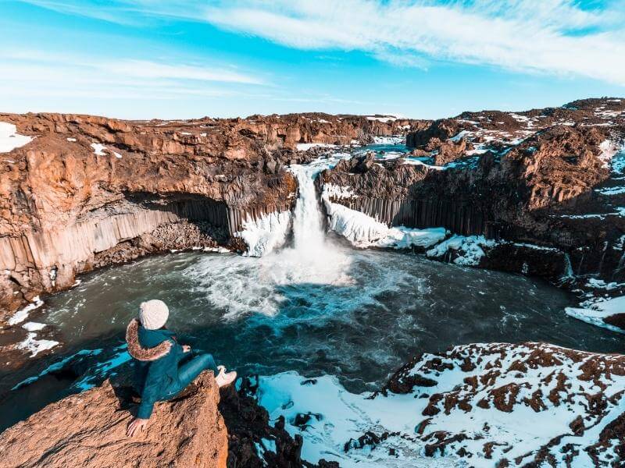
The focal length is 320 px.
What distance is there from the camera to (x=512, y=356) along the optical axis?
974 cm

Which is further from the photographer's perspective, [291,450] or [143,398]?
[291,450]

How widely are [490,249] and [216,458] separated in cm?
2491

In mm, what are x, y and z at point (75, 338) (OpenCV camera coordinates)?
(-12616, 5550, 17031)

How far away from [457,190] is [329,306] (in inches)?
616

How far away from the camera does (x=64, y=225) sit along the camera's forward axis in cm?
2116

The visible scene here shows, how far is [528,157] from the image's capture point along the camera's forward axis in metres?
24.2

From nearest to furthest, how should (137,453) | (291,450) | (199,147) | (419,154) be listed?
(137,453) < (291,450) < (199,147) < (419,154)

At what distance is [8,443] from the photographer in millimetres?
3959

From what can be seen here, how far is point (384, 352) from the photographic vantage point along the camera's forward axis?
15.6 metres

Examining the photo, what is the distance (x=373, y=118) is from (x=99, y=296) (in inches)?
2805

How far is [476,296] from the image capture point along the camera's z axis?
2041cm

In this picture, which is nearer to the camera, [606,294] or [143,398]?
[143,398]

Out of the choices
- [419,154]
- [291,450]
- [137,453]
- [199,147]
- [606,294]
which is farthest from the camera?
[419,154]

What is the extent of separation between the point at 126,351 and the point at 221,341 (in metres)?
4.73

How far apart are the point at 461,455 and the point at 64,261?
25029mm

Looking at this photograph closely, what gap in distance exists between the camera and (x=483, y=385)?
9078mm

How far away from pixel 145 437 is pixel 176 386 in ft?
2.22

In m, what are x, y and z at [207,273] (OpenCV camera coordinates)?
(-7.87, 2.96, 23.98)

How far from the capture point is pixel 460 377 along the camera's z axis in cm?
973

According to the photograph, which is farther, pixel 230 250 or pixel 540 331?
pixel 230 250

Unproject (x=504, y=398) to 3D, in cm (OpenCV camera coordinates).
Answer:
(506, 436, 845)

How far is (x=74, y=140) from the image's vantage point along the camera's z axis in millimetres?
22859
